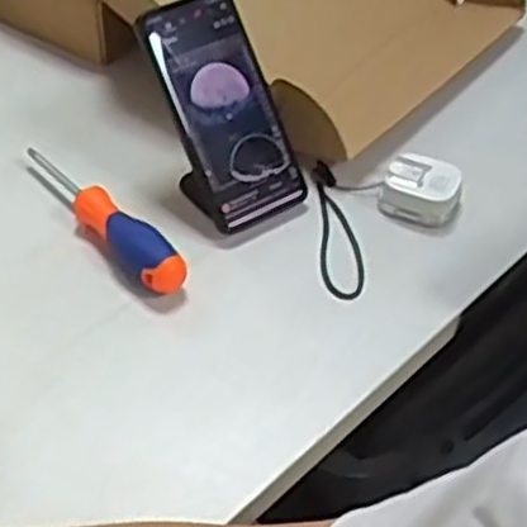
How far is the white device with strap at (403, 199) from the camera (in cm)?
64.6
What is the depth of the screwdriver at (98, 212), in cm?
65.1
